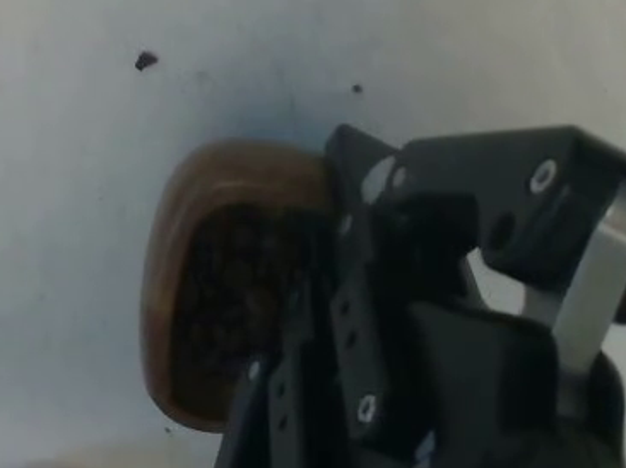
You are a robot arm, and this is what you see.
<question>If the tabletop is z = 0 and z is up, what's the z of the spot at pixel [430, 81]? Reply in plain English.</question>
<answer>It's 0 centimeters up.</answer>
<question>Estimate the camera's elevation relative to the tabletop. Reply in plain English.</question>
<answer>It's 28 centimeters up.</answer>
